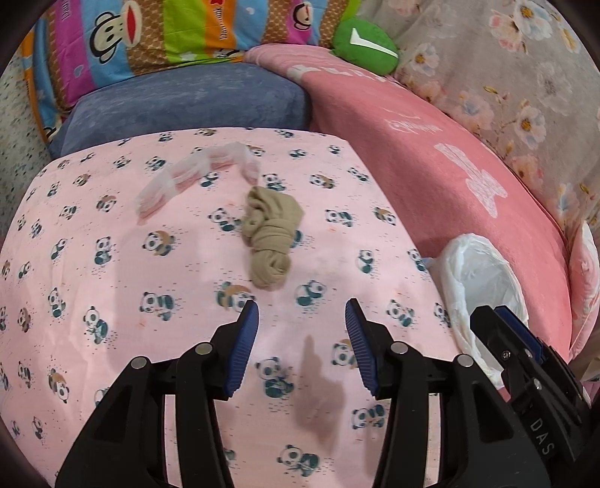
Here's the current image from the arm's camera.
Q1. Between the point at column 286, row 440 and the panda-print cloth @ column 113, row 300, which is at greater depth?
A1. the panda-print cloth @ column 113, row 300

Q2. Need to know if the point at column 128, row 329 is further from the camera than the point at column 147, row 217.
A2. no

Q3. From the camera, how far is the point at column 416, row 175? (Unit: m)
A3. ~0.424m

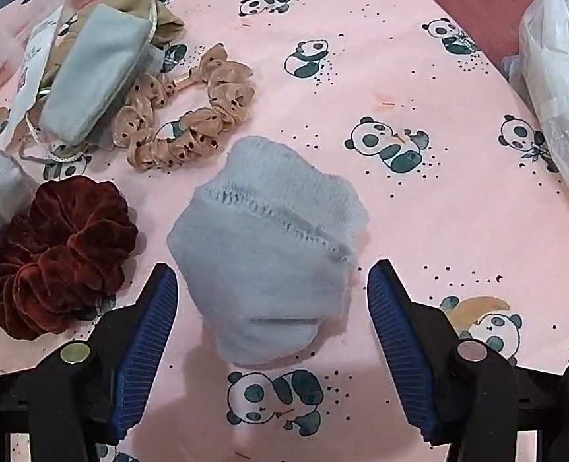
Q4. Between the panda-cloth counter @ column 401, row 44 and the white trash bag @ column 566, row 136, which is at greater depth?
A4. the panda-cloth counter

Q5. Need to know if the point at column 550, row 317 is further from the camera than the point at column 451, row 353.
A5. yes

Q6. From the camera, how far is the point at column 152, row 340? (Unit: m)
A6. ~0.098m

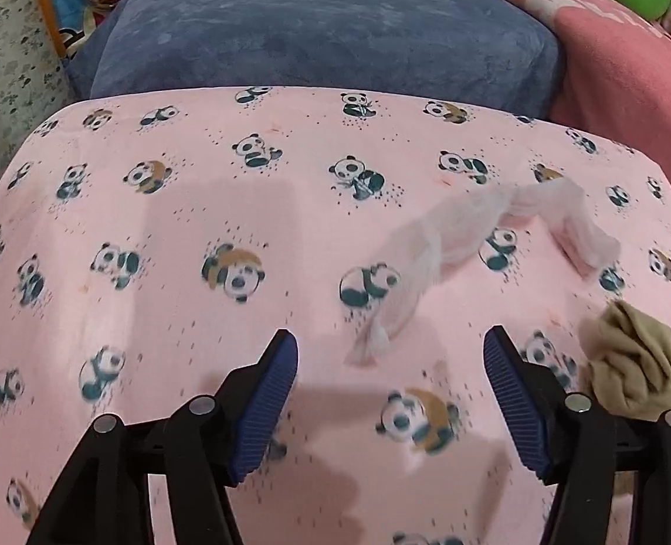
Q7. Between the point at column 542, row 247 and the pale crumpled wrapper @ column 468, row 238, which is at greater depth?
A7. the point at column 542, row 247

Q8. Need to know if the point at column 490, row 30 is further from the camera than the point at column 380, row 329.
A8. yes

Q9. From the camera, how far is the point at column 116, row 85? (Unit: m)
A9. ~0.298m

